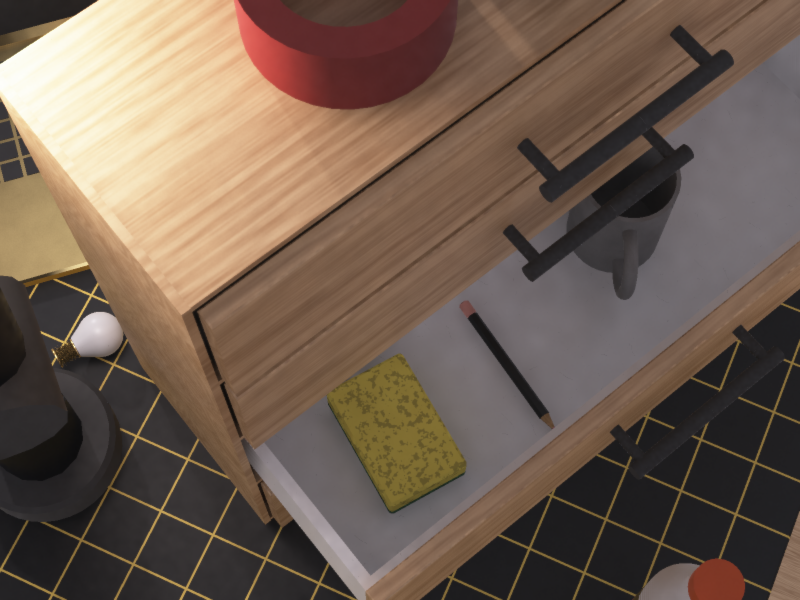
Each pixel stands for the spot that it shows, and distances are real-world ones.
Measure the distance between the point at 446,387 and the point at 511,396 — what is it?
45mm

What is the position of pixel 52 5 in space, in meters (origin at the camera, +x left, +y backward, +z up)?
(0.292, -1.202, 0.248)

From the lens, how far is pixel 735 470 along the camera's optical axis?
3.580ft

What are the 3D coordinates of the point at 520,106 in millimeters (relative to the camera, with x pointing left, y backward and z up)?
(-60, -709, 96)

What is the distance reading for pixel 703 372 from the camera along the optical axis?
3.674ft

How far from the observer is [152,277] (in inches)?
26.13

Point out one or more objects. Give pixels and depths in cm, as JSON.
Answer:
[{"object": "sponge", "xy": [396, 433], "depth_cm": 95.3}, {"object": "bulb", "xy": [92, 338], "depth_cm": 109.4}]

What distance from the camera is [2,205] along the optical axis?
1.157 metres

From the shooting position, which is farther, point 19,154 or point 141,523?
point 19,154

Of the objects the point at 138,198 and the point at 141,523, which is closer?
the point at 138,198

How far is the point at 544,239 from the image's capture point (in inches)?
40.58

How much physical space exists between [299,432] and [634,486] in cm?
27.5

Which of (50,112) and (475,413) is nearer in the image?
(50,112)

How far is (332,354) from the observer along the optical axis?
2.683 feet

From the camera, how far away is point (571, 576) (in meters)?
1.062

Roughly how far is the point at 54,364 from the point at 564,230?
41.2 cm

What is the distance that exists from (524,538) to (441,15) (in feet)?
1.704

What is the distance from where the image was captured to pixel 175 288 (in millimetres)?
662
